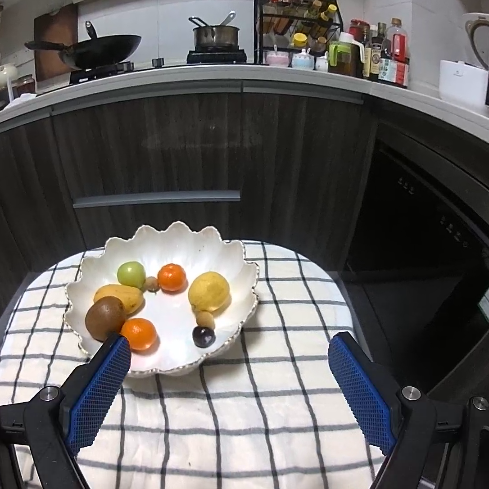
A curtain drawn across the picture starting from the left side would cover which first, the kiwi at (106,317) or the lemon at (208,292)?
A: the lemon
B: the kiwi
Answer: B: the kiwi
Which object has less sideways clearance from the picture's left border, the lemon or the green fruit at (130,274)?
A: the lemon
B: the green fruit
Answer: B: the green fruit
If you ran np.fliplr on the photo, which side would the kiwi appear on, left or right?
A: right
B: left
Answer: A: right
